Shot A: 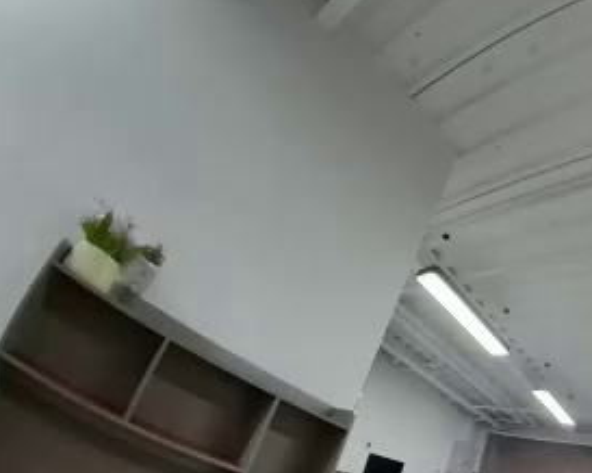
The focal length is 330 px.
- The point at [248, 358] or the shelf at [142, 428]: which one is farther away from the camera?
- In terms of distance to the camera, between the point at [248, 358] and the shelf at [142, 428] the larger belongs to the point at [248, 358].
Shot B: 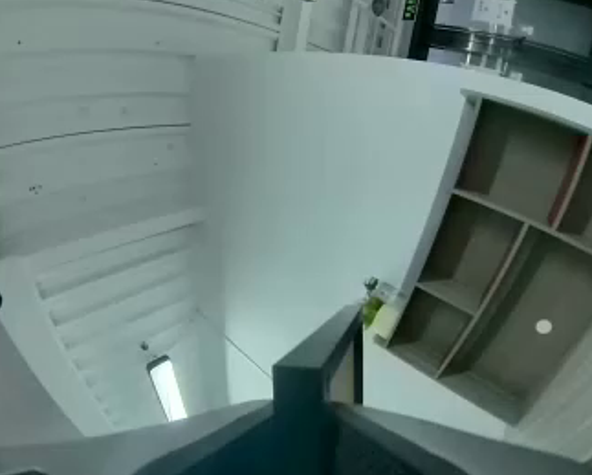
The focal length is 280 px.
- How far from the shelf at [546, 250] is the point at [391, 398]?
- The direct distance between the point at [391, 398] and the shelf at [546, 250] works out to 92.8 cm.
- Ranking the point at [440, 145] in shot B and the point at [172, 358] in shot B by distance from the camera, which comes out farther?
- Of the point at [440, 145] in shot B and the point at [172, 358] in shot B, the camera is farther from the point at [172, 358] in shot B.
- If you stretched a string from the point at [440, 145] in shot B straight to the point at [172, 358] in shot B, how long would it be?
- The point at [440, 145] in shot B and the point at [172, 358] in shot B sit about 260.2 cm from each other.
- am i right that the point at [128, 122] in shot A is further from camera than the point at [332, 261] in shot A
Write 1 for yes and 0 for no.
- 0
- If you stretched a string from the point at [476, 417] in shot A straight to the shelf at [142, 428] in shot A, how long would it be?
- The distance of the point at [476, 417] in shot A from the shelf at [142, 428] in shot A is about 526.5 cm.
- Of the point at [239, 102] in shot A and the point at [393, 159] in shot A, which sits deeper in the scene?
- Between the point at [393, 159] in shot A and the point at [239, 102] in shot A, the one that lies farther from the camera is the point at [393, 159] in shot A.
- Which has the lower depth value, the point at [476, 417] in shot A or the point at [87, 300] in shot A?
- Between the point at [476, 417] in shot A and the point at [87, 300] in shot A, the one that comes first in depth is the point at [87, 300] in shot A.
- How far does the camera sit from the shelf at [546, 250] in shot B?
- Relative to the camera, the shelf at [546, 250] in shot B sits at a depth of 60.0 cm.
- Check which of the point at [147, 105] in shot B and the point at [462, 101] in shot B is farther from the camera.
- Measured from the camera, the farther of the point at [147, 105] in shot B and the point at [462, 101] in shot B is the point at [147, 105] in shot B.
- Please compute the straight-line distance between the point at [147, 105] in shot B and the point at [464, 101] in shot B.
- The estimated distance from the point at [464, 101] in shot B to the point at [147, 105] in shot B is 153.0 cm.
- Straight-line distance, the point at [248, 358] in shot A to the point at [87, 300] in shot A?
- The direct distance between the point at [248, 358] in shot A and the point at [87, 300] in shot A works out to 43.8 cm.
